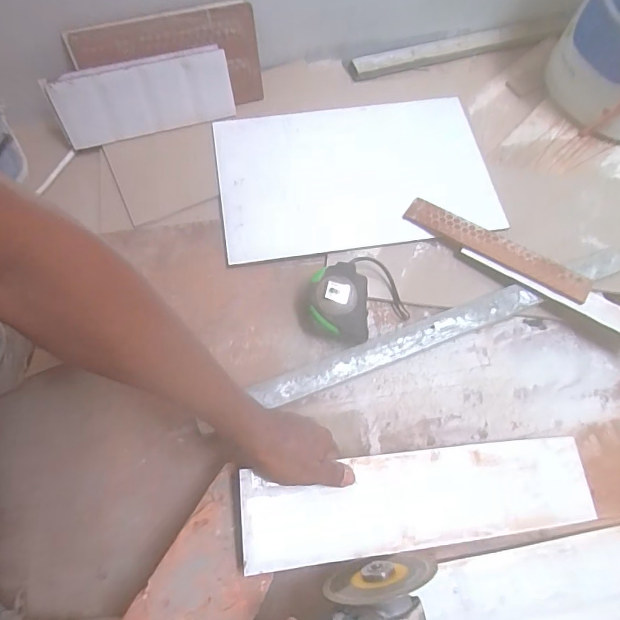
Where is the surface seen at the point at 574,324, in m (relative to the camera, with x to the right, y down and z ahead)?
(0.346, 0.019, 0.569)

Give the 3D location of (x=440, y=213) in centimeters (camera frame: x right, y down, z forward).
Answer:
(18.0, -13.5, 59.6)

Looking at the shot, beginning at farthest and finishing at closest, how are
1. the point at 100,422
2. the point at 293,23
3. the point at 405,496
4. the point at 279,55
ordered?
the point at 279,55, the point at 293,23, the point at 100,422, the point at 405,496

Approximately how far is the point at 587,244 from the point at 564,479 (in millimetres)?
330

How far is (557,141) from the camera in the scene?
2.327ft

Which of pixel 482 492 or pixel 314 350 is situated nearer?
pixel 482 492

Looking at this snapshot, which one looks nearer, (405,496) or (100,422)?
(405,496)

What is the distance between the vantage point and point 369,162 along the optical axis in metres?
0.626

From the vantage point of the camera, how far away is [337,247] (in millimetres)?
585

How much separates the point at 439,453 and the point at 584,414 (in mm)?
210

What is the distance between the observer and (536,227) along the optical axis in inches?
24.85

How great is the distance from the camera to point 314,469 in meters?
0.393

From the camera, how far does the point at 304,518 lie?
16.09 inches

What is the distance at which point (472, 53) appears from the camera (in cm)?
78.1

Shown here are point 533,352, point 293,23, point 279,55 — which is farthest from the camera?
point 279,55

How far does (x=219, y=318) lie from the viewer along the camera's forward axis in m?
0.554

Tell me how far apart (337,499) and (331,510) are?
0.012m

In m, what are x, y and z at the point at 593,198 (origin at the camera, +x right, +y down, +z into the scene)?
(0.431, -0.170, 0.660)

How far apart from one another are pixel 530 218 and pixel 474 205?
11.0 cm

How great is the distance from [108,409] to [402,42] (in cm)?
75.8

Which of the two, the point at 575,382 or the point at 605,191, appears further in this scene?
the point at 605,191

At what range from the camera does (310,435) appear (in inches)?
15.74

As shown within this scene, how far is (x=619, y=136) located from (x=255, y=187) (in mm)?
598
